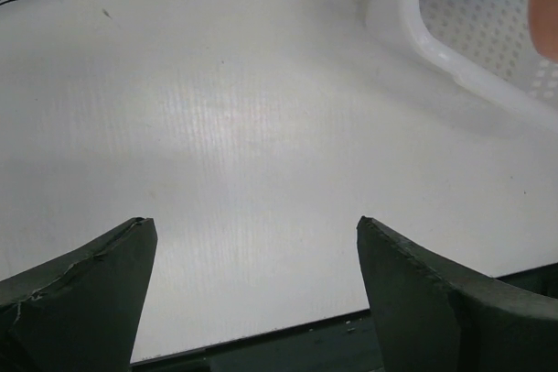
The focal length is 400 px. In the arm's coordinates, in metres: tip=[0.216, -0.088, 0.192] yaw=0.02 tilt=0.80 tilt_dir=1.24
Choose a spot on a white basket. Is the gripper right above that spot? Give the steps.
White basket: pixel (445, 13)
Going straight down, the gripper lands at: (183, 173)
Offset right in the picture ≈ 0.242 m
Offset up in the picture ≈ 0.141 m
Picture right, in the arm's axes = (cos(yaw), sin(yaw)) = (cos(0.02), sin(0.02)) = (1.000, 0.020)
Picture up, in the arm's axes = (-sin(yaw), cos(yaw)) = (-0.020, 1.000)
Move = offset right · picture right + offset up · picture up = 0.242 · (1.000, 0.020) + 0.141 · (-0.020, 1.000) = (0.239, 0.146) m
New position = tip + move = (0.216, -0.088) + (0.239, 0.146) = (0.455, 0.058) m
Length of the move = √(0.239² + 0.146²) = 0.280 m
Lined up (within 0.02 m)? 0.280 ≥ 0.02, so no
